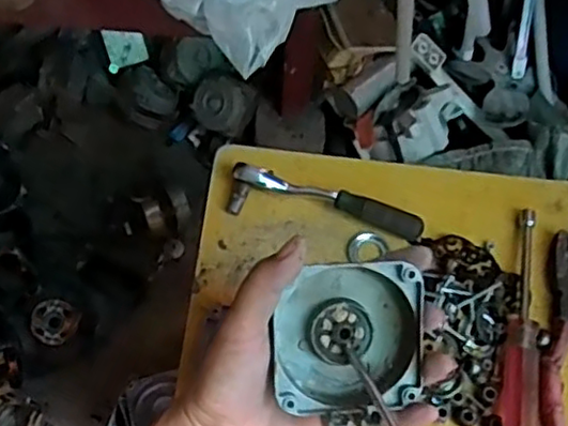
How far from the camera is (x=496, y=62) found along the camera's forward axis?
107.5 cm

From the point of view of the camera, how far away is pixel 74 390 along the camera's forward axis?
35.54 inches

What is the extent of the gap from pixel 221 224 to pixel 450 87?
1.838ft

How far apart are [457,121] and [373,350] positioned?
0.773 metres

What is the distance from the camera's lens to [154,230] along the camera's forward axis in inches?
37.90

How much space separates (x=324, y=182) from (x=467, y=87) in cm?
59.7

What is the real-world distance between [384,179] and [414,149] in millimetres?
428

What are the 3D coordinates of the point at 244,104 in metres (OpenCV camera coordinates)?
(-0.061, -0.152, 1.015)

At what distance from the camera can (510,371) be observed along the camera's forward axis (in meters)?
0.491

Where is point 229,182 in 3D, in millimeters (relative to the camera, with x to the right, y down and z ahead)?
(-45, -22, 551)

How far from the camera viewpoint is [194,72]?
3.429 feet

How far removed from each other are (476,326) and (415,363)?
14.5cm

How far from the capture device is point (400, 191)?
56.2 cm

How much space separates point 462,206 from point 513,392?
15.4 centimetres

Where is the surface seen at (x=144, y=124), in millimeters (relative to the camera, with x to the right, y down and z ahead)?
(-213, -130, 1050)

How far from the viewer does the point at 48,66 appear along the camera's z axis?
3.363 ft

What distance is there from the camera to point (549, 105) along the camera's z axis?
1048 mm

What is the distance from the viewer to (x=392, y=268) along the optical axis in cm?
37.9
